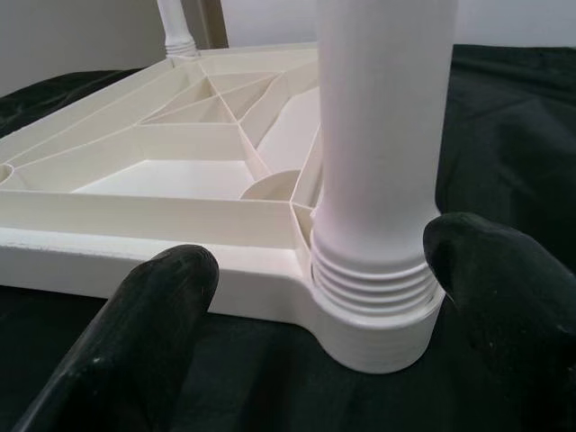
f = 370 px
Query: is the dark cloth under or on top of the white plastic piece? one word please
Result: under
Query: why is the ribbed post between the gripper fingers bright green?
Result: it's not green, it's white.
Query: Distance of point (178, 265) from the lens? Reply in plain English.
Result: The depth is 80 mm.
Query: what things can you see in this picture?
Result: an upside-down white plastic table or stool with legs, a dark cloth under it, two black gripper fingers and a pale wall behind.
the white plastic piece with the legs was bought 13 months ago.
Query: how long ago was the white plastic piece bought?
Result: 13 months ago
Query: Of the leg located at (383, 135) and point (364, 280), which sits deeper in the scene? Reply in plain English.
Result: That would be point (364, 280).
